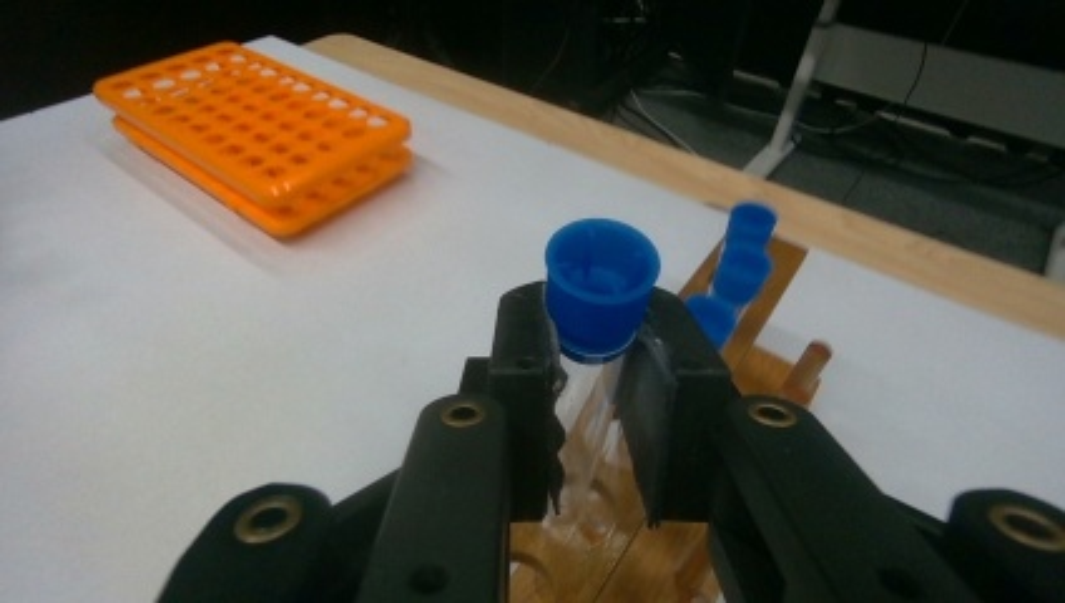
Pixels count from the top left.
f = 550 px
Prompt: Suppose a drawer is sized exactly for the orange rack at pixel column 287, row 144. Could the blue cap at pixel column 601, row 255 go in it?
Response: yes

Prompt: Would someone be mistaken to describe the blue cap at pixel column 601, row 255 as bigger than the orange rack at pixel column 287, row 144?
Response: yes

